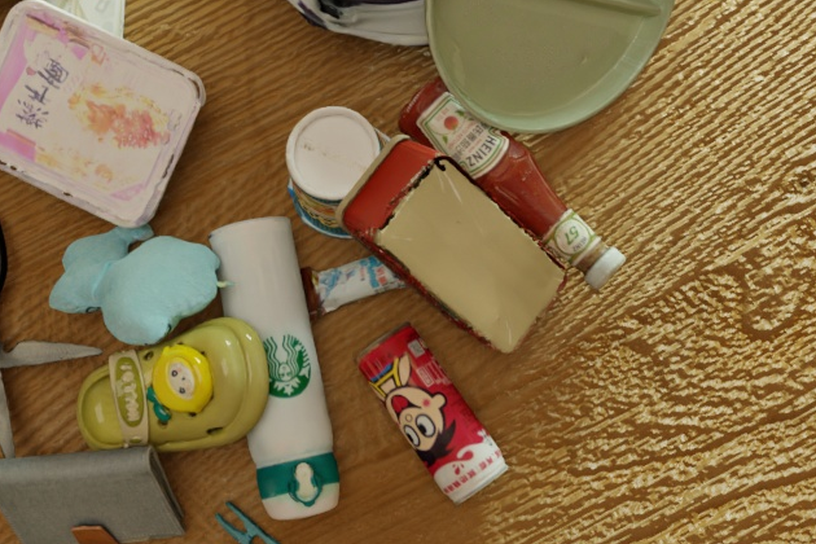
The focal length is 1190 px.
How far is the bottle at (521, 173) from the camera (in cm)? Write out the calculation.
Edges: (413, 97), (620, 268)
Real size: about 20.9 cm
Size in the image = sqrt((620 - 413)^2 + (268 - 97)^2) = 268 px
Distance = focal length * real size / size in the image = 1190 * 20.9 / 268 = 92.8 cm
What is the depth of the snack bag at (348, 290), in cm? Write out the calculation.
Edges: (310, 315), (405, 283)
Real size: about 8.0 cm
Size in the image = sqrt((405 - 310)^2 + (315 - 283)^2) = 100 px
Distance = focal length * real size / size in the image = 1190 * 8.0 / 100 = 95.2 cm
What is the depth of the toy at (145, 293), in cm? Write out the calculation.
Edges: (53, 286), (220, 284)
Real size: about 12.8 cm
Size in the image = sqrt((220 - 53)^2 + (286 - 284)^2) = 167 px
Distance = focal length * real size / size in the image = 1190 * 12.8 / 167 = 91.2 cm
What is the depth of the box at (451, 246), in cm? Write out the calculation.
Edges: (369, 169), (540, 315)
Real size: about 16.4 cm
Size in the image = sqrt((540 - 369)^2 + (315 - 169)^2) = 225 px
Distance = focal length * real size / size in the image = 1190 * 16.4 / 225 = 86.7 cm
